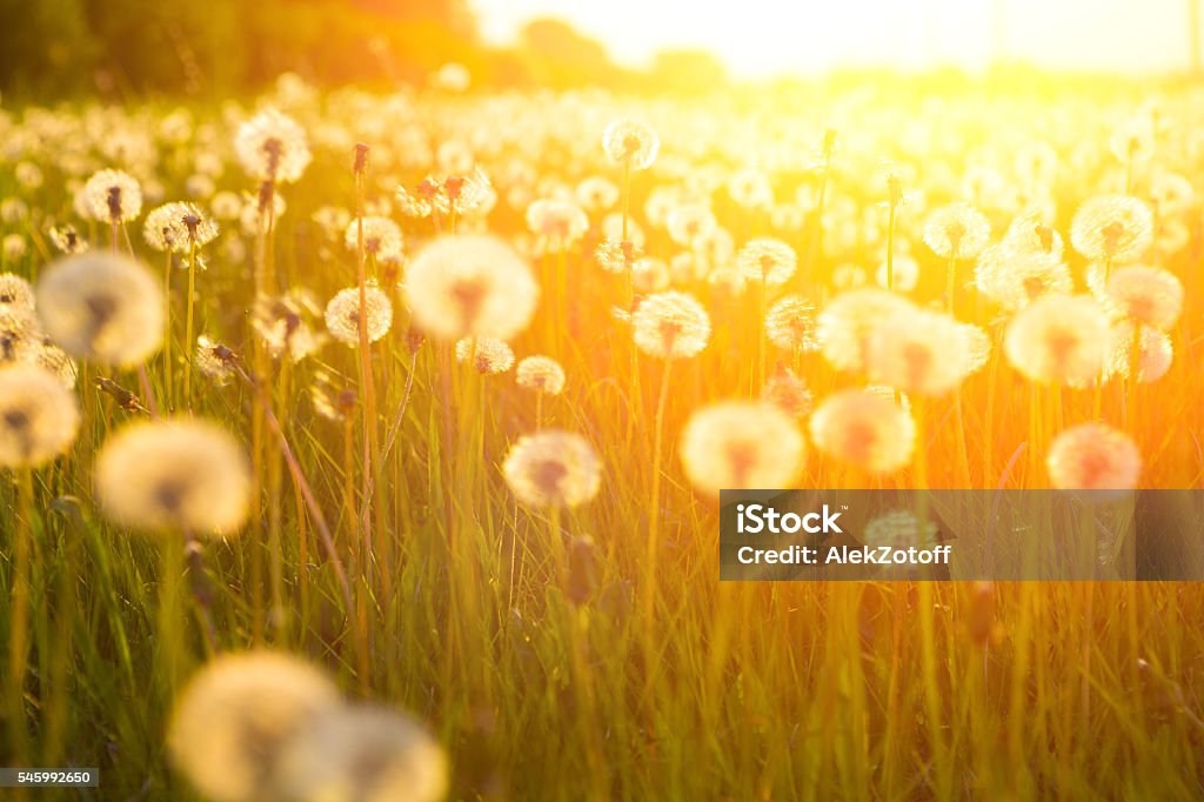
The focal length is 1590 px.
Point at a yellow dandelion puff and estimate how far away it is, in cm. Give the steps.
Pixel: (174, 479)
Edges: (97, 467), (249, 489)
Size in pixels = √((249 - 97)² + (489 - 467)²) = 154 px
Actual size ≈ 4.5 cm
Distance = focal length · actual size / size in pixels = 1590 · 4.5 / 154 = 46.5 cm
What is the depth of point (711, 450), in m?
0.53
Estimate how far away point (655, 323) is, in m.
0.68
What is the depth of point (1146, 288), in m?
0.63
